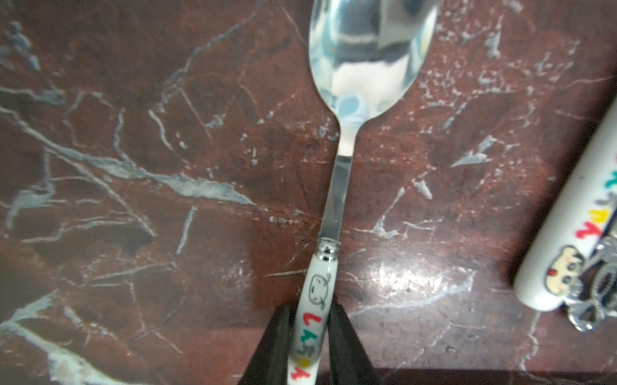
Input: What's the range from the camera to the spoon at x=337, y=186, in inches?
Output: 3.2 in
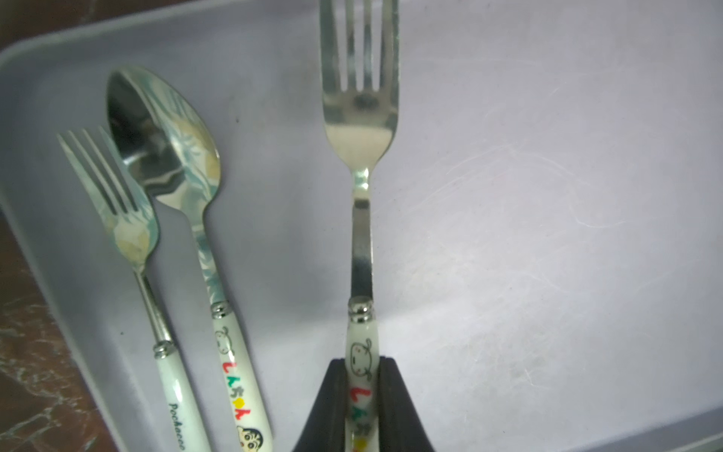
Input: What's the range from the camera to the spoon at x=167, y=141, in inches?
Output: 3.9 in
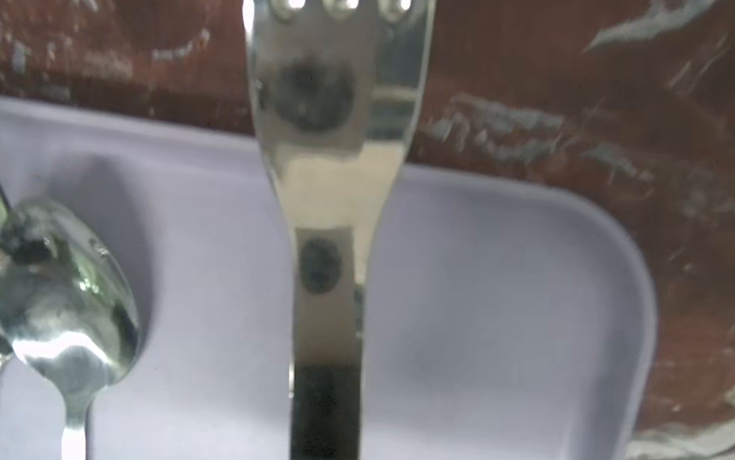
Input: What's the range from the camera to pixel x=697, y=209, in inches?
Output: 5.6 in
